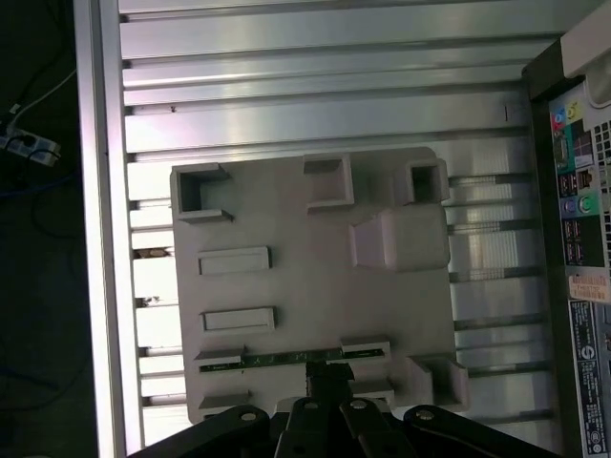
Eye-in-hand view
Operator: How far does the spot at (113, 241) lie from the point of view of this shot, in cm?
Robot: 31.0 centimeters
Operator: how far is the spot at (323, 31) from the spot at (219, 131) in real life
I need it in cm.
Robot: 12.3 centimeters
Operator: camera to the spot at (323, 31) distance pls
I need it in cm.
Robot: 31.9 centimeters
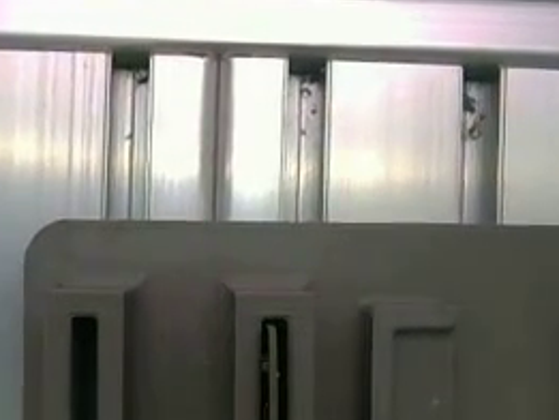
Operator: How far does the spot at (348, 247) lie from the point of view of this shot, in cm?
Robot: 18.5 centimeters
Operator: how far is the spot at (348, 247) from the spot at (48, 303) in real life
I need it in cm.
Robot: 6.5 centimeters
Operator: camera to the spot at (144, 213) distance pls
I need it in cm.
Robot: 19.1 centimeters
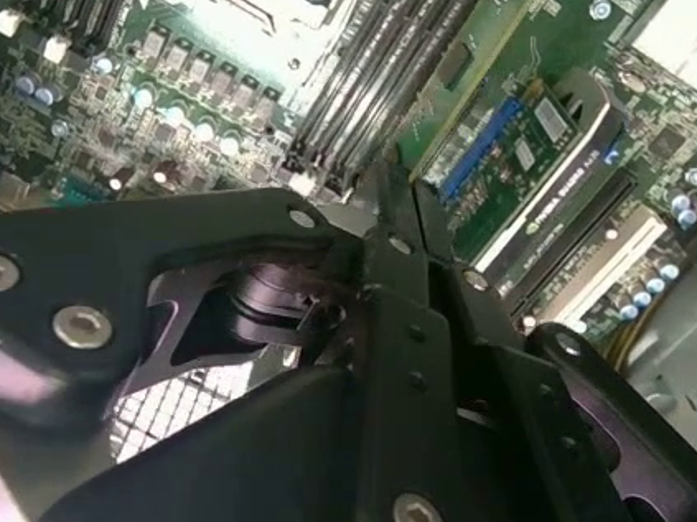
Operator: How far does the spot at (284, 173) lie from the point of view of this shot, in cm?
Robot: 29.8 centimeters
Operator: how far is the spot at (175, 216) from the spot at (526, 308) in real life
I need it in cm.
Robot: 25.1 centimeters
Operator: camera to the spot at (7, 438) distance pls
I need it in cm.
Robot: 6.9 centimeters
